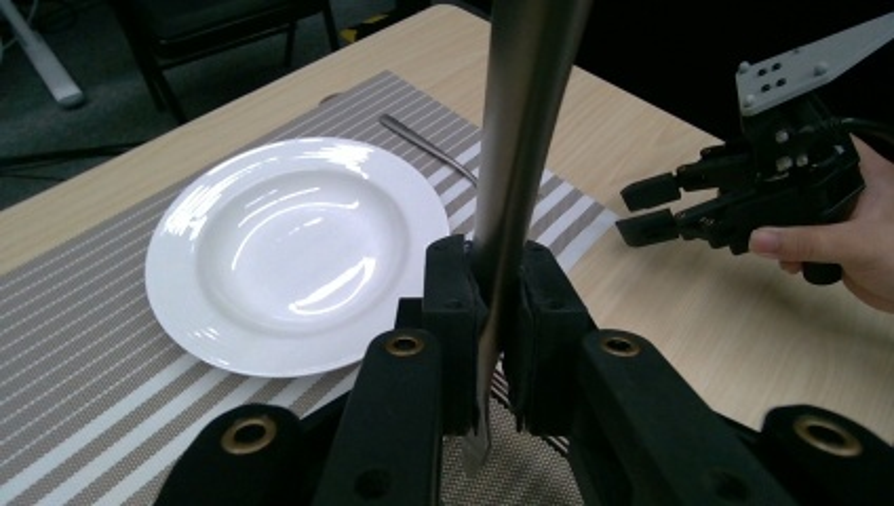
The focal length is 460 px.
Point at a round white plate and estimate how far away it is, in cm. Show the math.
Position in the image: (285, 247)
Endpoints: (200, 358), (379, 150)
Size in the image = √((379 - 200)² + (358 - 150)²) = 274 px
Actual size ≈ 20.6 cm
Depth = focal length · actual size / size in the image = 460 · 20.6 / 274 = 34.6 cm
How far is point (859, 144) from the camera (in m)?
0.277
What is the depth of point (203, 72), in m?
1.483
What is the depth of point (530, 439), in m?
0.291
